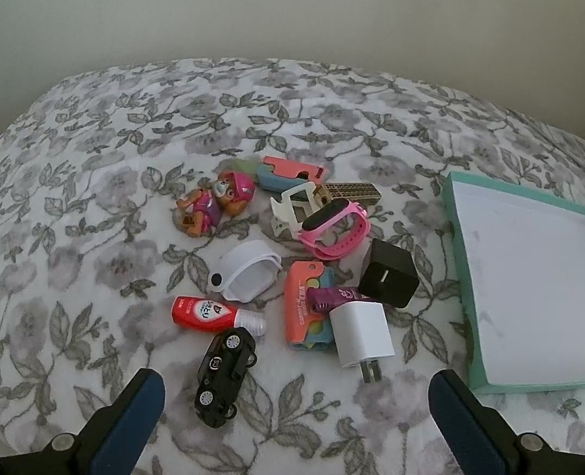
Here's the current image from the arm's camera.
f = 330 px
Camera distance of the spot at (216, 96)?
0.491 meters.
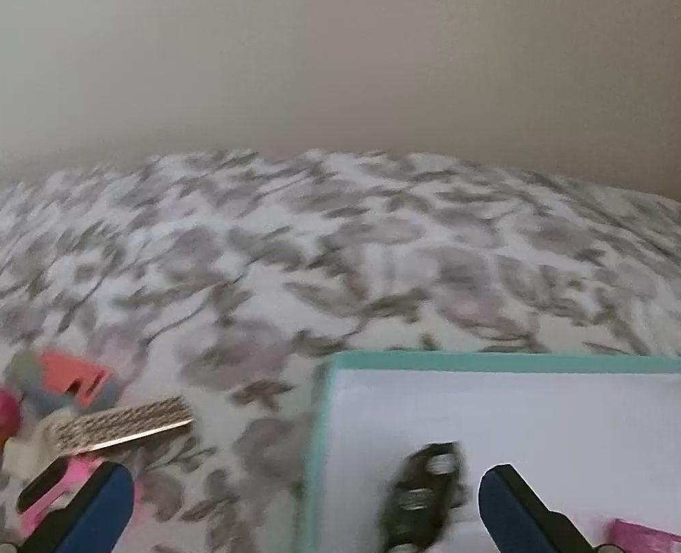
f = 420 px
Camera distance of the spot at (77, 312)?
0.288 meters.
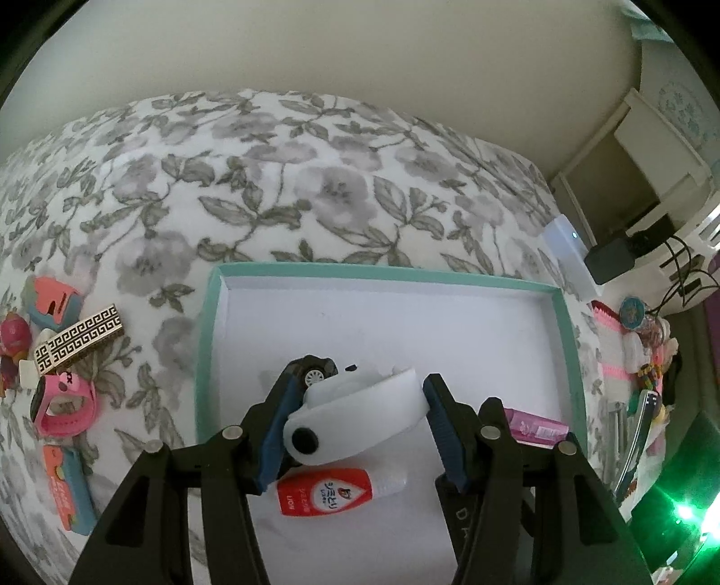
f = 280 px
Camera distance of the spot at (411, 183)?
0.256 meters.
